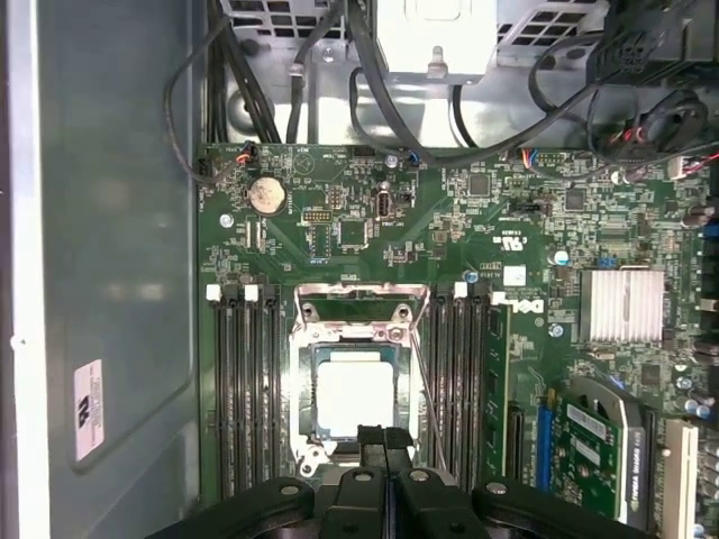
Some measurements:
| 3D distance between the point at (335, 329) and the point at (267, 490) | 15.2 cm |
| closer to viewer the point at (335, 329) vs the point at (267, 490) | the point at (267, 490) |
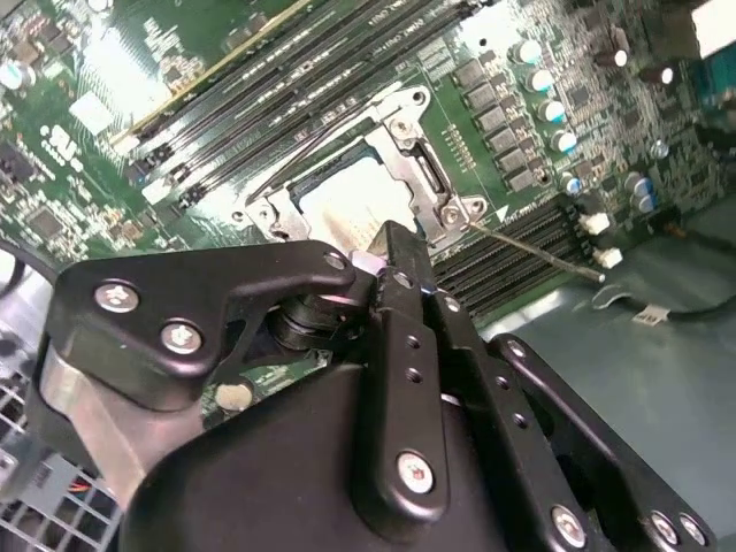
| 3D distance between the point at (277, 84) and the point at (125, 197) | 8.6 cm |
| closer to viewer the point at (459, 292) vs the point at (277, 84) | the point at (277, 84) |
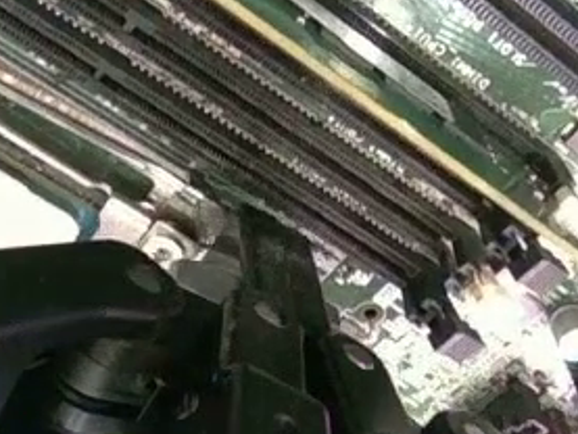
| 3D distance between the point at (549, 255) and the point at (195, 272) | 6.3 cm |
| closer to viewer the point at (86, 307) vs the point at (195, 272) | the point at (86, 307) |
